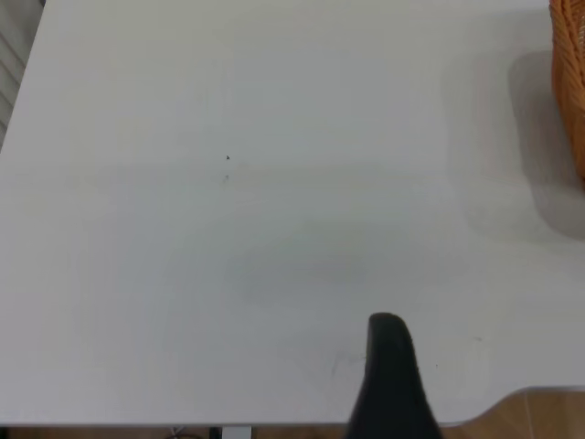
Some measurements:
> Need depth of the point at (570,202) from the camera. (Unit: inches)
~18.6 inches
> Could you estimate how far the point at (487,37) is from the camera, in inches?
~22.1 inches
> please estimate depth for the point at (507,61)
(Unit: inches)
~21.5 inches
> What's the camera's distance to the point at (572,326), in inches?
~16.7 inches
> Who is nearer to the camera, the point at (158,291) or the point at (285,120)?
The point at (158,291)
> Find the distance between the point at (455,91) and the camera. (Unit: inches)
~21.0 inches
